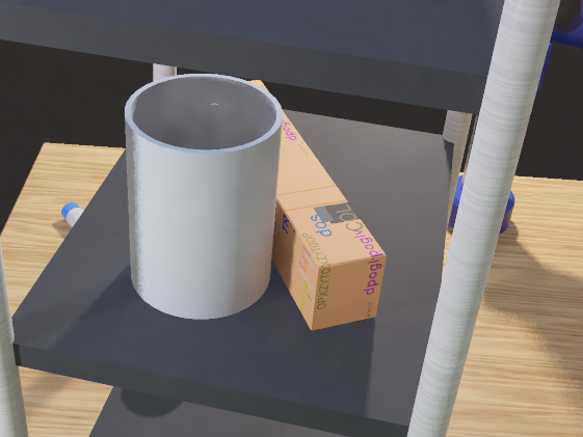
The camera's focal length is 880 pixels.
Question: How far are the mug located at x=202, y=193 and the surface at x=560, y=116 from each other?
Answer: 244.9 cm

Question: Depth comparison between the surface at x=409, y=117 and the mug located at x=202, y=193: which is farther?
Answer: the surface at x=409, y=117

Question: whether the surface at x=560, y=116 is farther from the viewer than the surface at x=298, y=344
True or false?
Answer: true

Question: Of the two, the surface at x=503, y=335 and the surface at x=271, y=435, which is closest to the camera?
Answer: the surface at x=271, y=435

